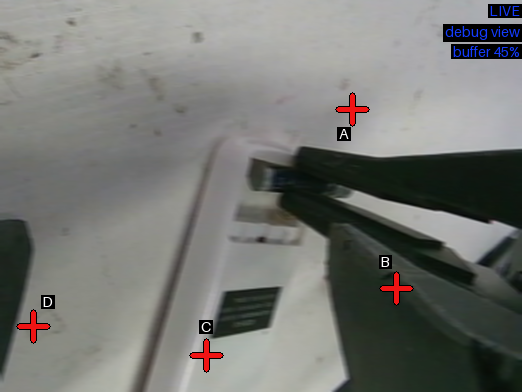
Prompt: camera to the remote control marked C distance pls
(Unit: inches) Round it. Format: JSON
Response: {"value_in": 8}

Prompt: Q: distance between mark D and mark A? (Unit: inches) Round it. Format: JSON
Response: {"value_in": 6}

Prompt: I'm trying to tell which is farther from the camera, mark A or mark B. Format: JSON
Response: {"value": "mark A"}

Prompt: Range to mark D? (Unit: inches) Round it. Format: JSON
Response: {"value_in": 6}

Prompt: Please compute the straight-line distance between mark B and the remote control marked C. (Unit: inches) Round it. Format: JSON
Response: {"value_in": 5}

